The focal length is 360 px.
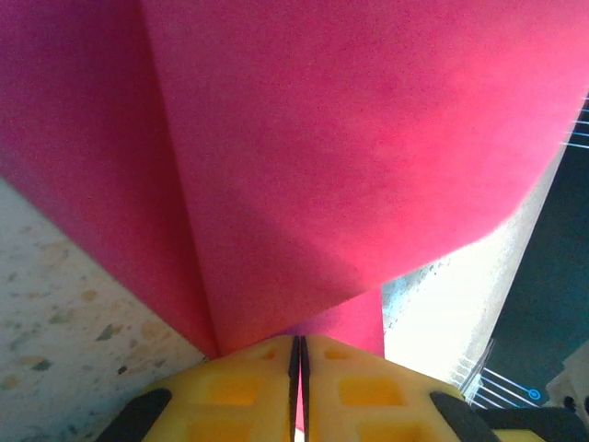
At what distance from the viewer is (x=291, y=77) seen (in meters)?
0.07

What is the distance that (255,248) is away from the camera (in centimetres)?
7.3

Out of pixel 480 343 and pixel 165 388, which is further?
pixel 480 343

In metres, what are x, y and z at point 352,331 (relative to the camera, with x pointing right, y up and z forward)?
(0.018, -0.033, 0.107)

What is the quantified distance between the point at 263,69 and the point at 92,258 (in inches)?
1.61

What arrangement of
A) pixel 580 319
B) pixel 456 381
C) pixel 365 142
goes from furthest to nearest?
pixel 580 319, pixel 456 381, pixel 365 142

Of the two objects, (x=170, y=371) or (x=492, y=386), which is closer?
(x=170, y=371)

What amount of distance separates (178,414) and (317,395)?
24 millimetres

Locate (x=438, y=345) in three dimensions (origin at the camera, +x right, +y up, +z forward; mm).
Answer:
(107, -93, 265)

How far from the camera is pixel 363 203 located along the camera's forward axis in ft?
0.30

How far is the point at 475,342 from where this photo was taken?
44.4cm

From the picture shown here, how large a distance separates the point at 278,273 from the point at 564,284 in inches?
26.74

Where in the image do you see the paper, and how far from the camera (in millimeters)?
[322, 138], 76 millimeters

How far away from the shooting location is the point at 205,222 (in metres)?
0.07

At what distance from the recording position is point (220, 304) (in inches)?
2.84

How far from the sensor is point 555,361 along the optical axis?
0.59m

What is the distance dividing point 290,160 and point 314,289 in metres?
0.04

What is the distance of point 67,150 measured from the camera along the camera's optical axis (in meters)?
0.04
